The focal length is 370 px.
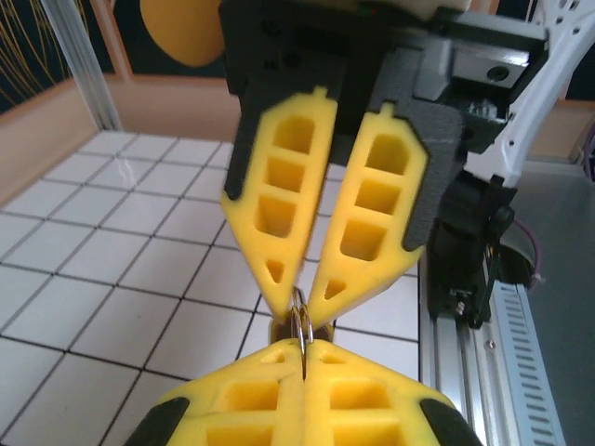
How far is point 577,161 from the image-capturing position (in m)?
0.67

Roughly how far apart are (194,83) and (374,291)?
788mm

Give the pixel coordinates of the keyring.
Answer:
[299,324]

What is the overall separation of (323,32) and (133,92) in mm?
852

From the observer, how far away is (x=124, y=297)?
0.48 meters

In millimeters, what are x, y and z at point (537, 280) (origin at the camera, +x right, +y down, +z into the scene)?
(319, 73, 481)

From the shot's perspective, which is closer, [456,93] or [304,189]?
[304,189]

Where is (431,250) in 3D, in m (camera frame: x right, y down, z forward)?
(0.184, 0.034, 0.497)

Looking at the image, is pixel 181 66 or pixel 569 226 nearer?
pixel 569 226

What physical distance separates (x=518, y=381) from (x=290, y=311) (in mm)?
395

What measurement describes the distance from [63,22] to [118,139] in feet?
0.80

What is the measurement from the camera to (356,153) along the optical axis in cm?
10.0

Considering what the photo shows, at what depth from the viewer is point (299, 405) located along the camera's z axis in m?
0.06

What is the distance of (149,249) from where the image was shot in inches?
21.64

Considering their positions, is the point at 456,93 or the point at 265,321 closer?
the point at 456,93

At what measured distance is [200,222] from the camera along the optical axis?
591 mm

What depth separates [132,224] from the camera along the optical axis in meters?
0.59

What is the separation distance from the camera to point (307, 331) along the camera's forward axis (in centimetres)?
9.6
